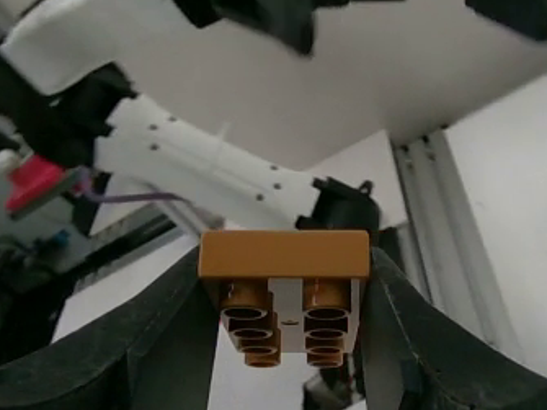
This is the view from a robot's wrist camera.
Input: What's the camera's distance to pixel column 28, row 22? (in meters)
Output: Estimated at 0.488 m.
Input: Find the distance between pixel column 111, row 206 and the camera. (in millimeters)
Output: 1261 mm.
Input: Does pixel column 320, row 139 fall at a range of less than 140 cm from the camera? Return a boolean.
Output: True
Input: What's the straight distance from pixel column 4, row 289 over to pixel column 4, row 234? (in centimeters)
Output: My estimate is 25.0 cm.
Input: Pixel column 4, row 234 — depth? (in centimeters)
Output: About 290.8 cm from the camera.
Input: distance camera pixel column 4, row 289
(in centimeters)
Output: Approximately 282.7 cm.
